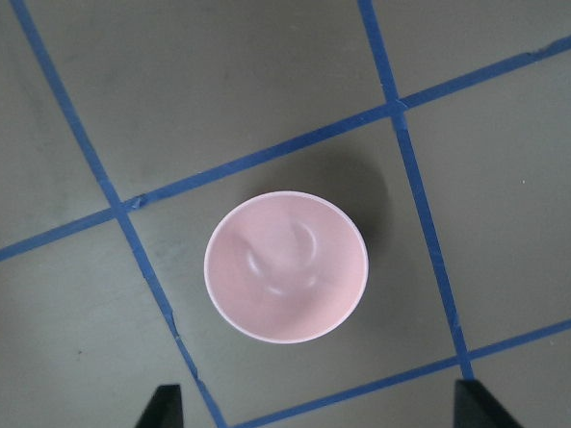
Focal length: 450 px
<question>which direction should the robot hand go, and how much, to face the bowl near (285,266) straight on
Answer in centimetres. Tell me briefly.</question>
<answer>About 1.1 cm to the left and 0.5 cm up.</answer>
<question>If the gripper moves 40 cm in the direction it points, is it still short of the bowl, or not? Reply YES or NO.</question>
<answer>NO</answer>
